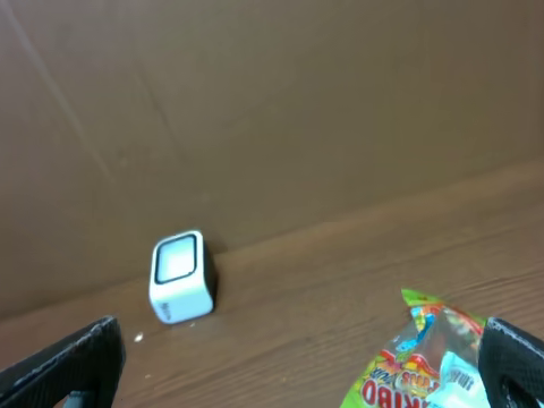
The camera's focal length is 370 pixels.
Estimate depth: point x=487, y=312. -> 40.4 centimeters.
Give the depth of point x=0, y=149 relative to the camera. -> 63.1 centimeters.
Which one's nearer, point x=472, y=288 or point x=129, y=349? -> Point x=472, y=288.
